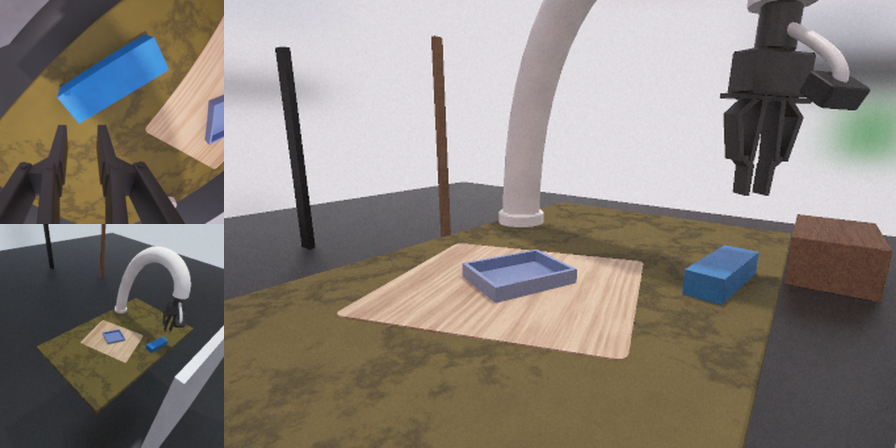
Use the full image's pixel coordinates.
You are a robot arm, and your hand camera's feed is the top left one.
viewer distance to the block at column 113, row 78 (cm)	20.2
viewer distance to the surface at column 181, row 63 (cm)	24.2
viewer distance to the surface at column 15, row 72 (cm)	92.7
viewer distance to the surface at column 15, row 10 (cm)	49.6
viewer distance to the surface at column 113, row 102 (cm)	21.8
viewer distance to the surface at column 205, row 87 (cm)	26.8
